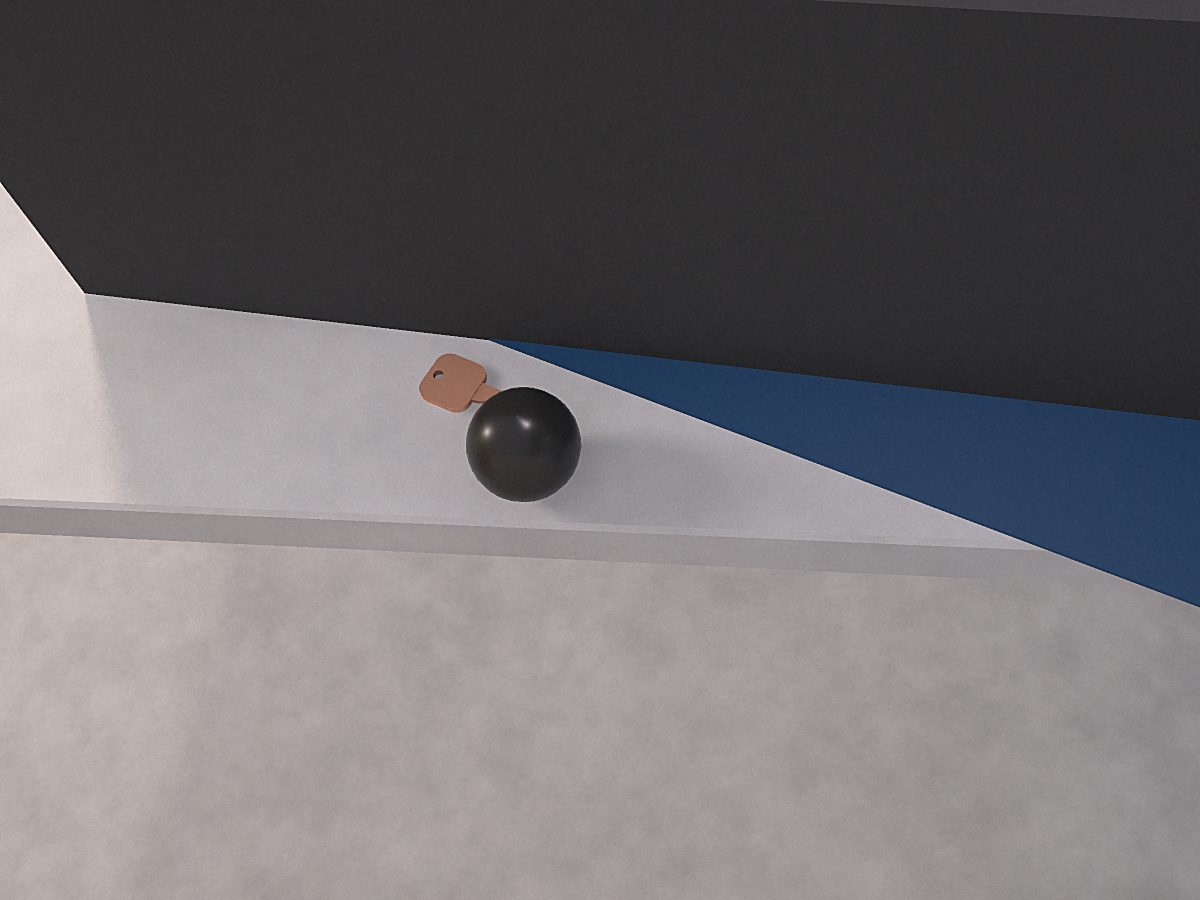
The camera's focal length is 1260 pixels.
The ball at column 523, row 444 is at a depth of 16.3 inches.
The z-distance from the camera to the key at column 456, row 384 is 18.6 inches.
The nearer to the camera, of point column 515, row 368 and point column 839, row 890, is point column 515, row 368.
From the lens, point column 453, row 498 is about 17.7 inches away.
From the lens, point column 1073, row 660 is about 42.1 inches away.
